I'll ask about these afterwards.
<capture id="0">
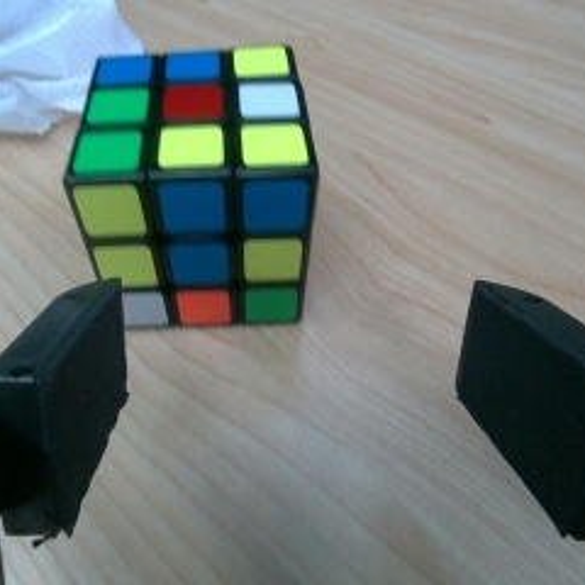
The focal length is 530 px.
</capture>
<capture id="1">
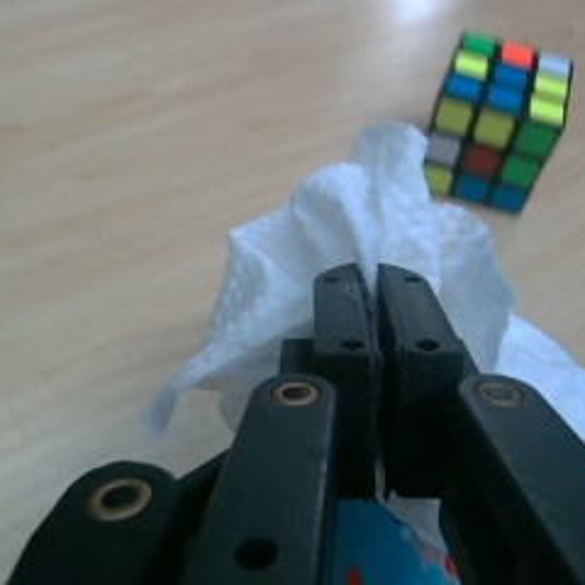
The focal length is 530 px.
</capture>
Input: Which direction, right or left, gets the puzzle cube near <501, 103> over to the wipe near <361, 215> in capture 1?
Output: left
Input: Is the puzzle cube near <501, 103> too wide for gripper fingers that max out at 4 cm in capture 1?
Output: yes
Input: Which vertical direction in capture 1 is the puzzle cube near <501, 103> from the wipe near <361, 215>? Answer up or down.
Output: up
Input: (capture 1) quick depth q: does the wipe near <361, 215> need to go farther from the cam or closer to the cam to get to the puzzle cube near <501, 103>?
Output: farther
